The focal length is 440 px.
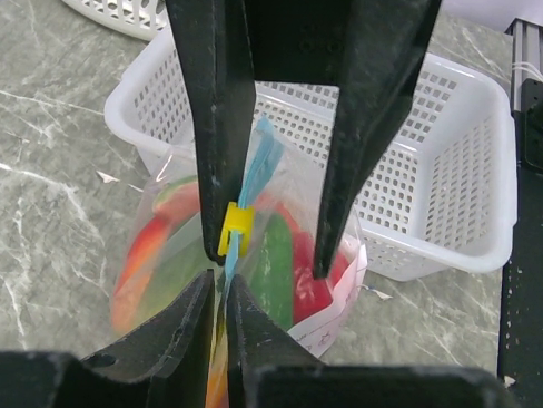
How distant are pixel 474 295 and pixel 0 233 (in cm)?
46.0

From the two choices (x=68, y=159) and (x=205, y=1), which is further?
(x=68, y=159)

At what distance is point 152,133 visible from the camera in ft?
1.41

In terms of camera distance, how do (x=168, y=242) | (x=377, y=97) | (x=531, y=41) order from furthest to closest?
(x=531, y=41) → (x=168, y=242) → (x=377, y=97)

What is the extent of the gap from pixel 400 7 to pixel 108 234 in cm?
35.4

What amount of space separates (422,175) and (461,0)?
482 millimetres

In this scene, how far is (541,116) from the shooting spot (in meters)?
0.62

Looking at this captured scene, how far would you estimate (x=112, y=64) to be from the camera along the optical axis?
544mm

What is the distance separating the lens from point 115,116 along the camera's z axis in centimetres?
34.6

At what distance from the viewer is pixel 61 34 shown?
56.0 cm

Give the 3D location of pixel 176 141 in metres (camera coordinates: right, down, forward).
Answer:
(-0.105, -0.069, 0.479)

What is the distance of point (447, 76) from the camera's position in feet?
1.63

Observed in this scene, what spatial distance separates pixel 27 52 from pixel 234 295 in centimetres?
54.4

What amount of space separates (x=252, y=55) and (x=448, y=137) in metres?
0.41

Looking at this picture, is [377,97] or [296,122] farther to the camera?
[296,122]

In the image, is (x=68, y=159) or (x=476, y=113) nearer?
(x=68, y=159)

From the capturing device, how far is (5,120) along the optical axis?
0.46 m

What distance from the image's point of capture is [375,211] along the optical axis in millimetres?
479

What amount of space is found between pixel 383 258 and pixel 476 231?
0.269 feet

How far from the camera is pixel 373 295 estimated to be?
0.42m

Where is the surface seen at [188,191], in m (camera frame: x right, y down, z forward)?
(-0.051, -0.008, 0.267)

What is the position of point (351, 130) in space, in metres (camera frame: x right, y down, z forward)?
(0.020, -0.019, 0.115)

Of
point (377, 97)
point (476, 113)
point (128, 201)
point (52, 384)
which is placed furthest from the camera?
point (476, 113)
